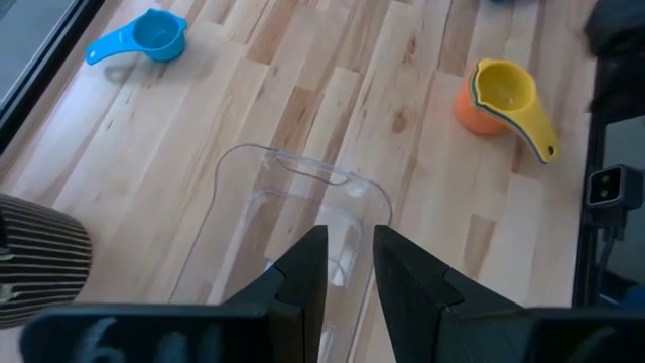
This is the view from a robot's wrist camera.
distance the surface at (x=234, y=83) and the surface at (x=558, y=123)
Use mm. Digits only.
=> 453
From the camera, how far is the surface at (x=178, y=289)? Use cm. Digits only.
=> 37.3
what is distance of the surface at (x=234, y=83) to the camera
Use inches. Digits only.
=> 17.8
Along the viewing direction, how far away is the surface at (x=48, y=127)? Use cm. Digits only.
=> 42.5
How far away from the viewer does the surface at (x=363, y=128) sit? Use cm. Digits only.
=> 43.8
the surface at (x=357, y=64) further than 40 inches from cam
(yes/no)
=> no
